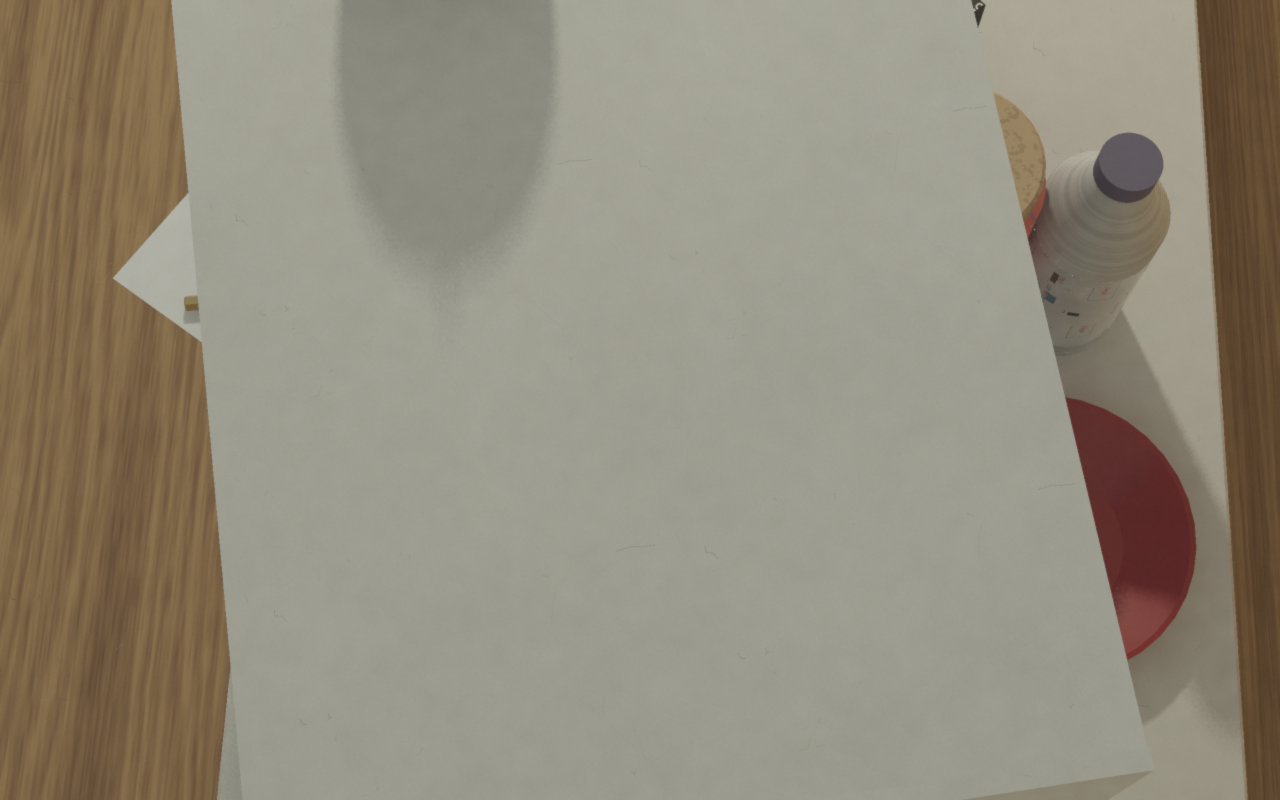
[INFO] pixel (1011, 791) depth value (cm): 60
[INFO] the bottle seen at (1097, 236) depth (cm): 97
[INFO] camera proximity pixel (875, 20) vs pixel (1169, 616): pixel (875, 20)
[INFO] pixel (931, 666)–the bottle seen at (1097, 236) distance (cm): 42
[INFO] pixel (1097, 292) rearward offset from pixel (220, 12) (cm): 33
[INFO] true distance pixel (220, 12) to pixel (1011, 791) (cm): 36
[INFO] line length pixel (242, 253) to pixel (1169, 616) (cm): 57
[INFO] distance pixel (875, 20) to pixel (1097, 292) (cm): 37
